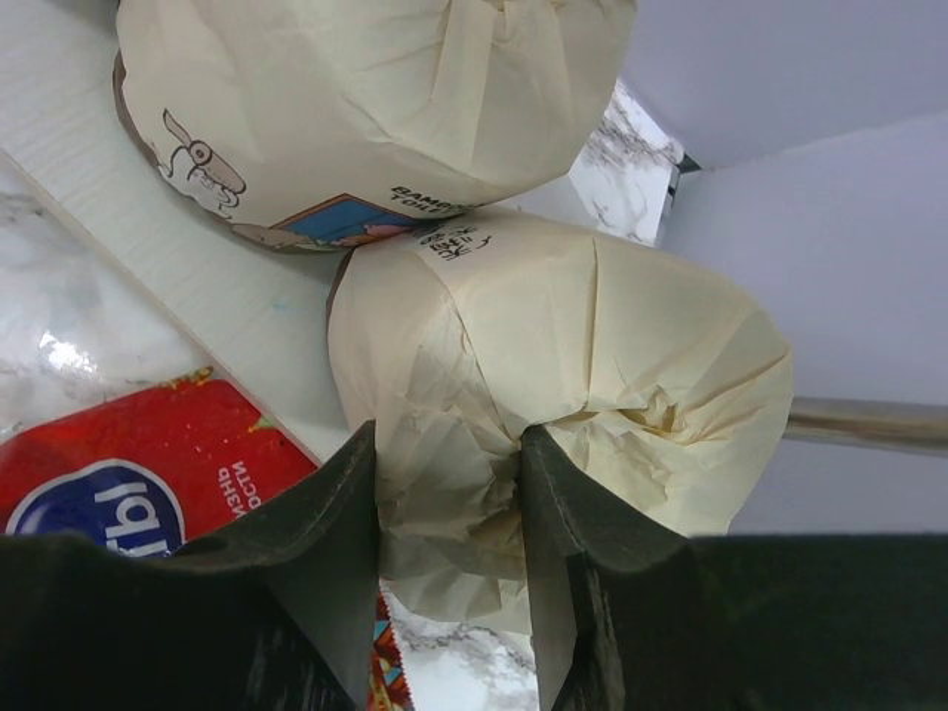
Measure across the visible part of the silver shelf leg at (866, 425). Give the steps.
Physical size ~ 2.2 cm
Edges: (865, 447), (869, 402)
Size in pixels = sqrt((869 - 865)**2 + (447 - 402)**2) = 45 px
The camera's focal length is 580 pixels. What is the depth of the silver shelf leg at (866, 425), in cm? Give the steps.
Depth = focal length * physical size / size in pixels = 580 * 2.2 / 45 = 28.4 cm
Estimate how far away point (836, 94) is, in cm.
41.5
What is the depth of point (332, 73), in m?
0.117
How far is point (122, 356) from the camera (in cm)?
23.7
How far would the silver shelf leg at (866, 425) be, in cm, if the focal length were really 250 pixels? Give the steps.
Depth = focal length * physical size / size in pixels = 250 * 2.2 / 45 = 12.2 cm
